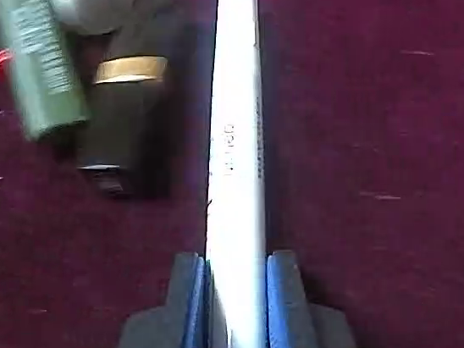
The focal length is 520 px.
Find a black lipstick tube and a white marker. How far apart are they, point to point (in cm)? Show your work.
Black lipstick tube: at (124, 112), depth ≈ 14.8 cm
White marker: at (234, 154), depth ≈ 13.7 cm
Offset in the image plane ≈ 3.4 cm
Depth offset = 14.8 - 13.7 = 1.1 cm
Total distance = √(offset in the image plane² + depth offset²) = √(3.4² + 1.1²) = 3.6 cm
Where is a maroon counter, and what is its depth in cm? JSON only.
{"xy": [450, 69], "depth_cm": 15.8}
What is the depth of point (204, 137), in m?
0.157
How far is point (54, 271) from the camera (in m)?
0.137
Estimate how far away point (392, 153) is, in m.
0.144
